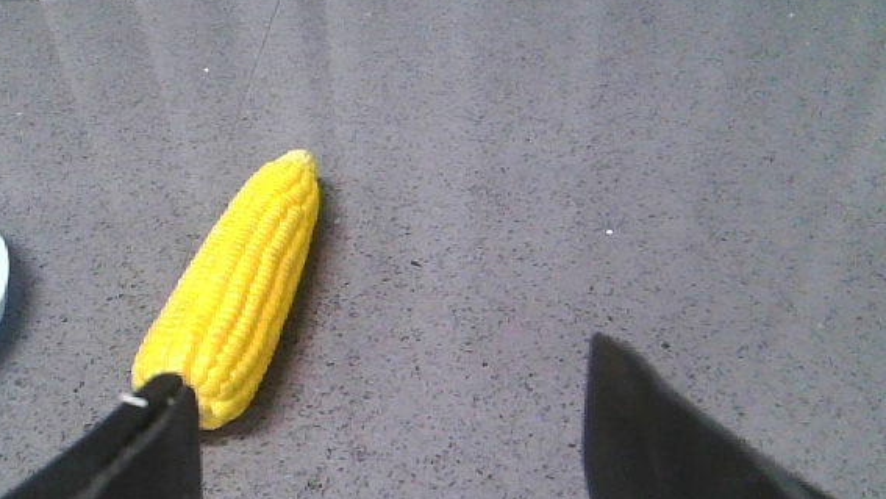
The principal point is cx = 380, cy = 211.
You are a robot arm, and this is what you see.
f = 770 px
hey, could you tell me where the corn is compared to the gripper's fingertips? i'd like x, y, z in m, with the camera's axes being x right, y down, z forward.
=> (-0.069, 0.017, 0.188)
